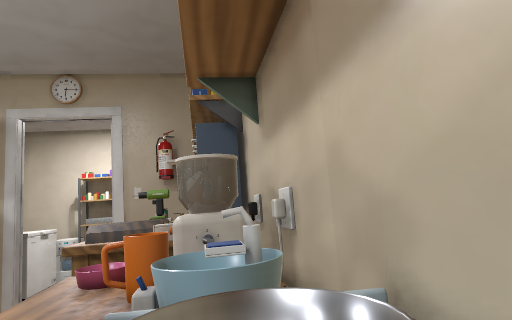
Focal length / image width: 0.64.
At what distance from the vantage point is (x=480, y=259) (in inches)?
8.60

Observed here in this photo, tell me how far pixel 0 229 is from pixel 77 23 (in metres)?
2.11

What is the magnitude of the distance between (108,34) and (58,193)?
3.82m

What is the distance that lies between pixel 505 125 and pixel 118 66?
369.6 centimetres

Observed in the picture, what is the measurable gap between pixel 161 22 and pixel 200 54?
215.5 cm

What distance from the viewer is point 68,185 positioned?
221.11 inches

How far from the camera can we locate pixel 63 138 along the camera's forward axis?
224.83 inches

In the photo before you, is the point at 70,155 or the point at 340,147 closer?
the point at 340,147

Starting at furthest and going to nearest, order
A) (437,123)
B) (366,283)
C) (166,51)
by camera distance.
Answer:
(166,51) → (366,283) → (437,123)

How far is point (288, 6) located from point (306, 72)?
6.46 inches

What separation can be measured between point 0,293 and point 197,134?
314.5cm

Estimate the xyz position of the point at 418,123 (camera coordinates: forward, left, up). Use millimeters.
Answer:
(272, -133, 30)

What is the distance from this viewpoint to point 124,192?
3.42 meters

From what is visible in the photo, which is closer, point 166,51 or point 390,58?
point 390,58

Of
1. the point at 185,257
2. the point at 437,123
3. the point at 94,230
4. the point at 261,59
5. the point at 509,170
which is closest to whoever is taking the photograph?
the point at 509,170

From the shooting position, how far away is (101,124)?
5.52 m

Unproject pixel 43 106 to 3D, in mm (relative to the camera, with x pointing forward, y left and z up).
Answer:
(3415, 2183, 550)

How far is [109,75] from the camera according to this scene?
3570 mm

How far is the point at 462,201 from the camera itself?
0.758 ft

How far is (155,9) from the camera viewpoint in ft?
8.21

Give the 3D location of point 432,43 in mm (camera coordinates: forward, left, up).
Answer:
(252, -134, 88)

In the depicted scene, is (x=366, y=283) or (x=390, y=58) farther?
(x=366, y=283)

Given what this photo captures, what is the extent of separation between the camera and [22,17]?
97.46 inches
